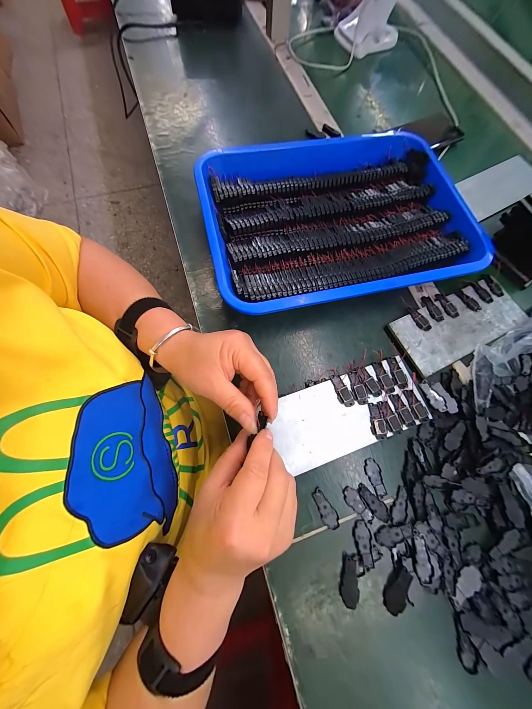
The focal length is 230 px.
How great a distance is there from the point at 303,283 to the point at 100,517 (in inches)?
11.63

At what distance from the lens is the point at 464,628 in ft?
0.712

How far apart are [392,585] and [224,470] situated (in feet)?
0.669

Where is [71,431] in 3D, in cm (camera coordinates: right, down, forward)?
(-15.1, 5.9, 18.2)

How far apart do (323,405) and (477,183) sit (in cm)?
49.5

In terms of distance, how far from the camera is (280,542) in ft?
0.552

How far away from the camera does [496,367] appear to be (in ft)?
0.965

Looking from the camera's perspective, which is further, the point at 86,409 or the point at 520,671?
the point at 520,671

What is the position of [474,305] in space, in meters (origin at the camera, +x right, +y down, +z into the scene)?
(0.290, -0.068, 0.326)

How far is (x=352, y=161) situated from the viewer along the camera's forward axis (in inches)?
14.77

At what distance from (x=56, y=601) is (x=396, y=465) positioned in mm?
302

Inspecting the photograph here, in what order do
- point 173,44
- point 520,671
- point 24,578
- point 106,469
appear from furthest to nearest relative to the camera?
point 173,44, point 520,671, point 106,469, point 24,578

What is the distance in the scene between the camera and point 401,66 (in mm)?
572

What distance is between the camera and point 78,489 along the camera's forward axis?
177 mm

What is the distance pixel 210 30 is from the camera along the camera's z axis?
1.808 feet

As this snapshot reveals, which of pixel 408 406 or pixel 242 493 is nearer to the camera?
pixel 242 493

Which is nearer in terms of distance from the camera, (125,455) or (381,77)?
(125,455)

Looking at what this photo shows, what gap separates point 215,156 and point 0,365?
1.168 ft

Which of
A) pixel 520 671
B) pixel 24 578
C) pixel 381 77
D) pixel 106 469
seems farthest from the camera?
pixel 381 77

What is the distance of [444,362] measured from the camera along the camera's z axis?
297mm

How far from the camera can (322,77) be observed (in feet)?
1.698

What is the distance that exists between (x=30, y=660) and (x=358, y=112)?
78.4cm

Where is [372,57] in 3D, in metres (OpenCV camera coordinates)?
(0.248, -0.690, 0.545)
